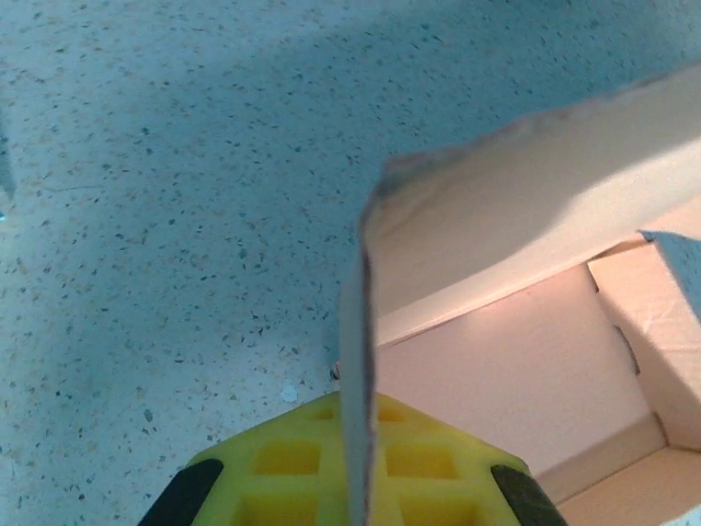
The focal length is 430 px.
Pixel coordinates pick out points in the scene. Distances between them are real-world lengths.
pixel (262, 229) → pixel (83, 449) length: 127 millimeters
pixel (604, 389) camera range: 208 millimeters
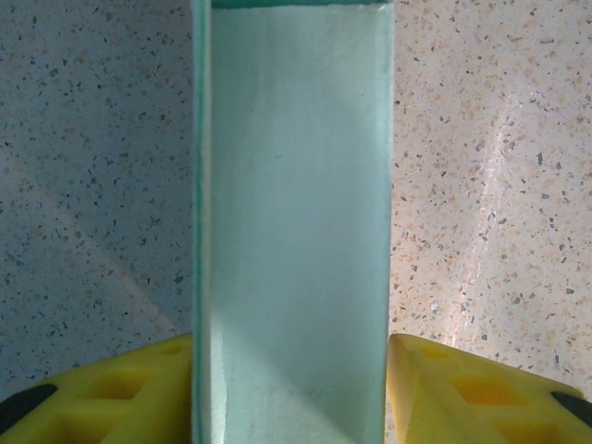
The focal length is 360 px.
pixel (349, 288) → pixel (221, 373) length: 28 millimeters
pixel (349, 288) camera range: 69 millimeters
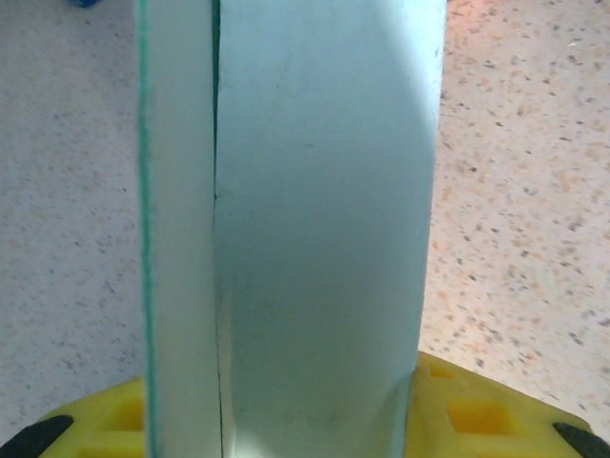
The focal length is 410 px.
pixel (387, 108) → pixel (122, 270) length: 220 millimeters
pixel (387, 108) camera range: 66 millimeters
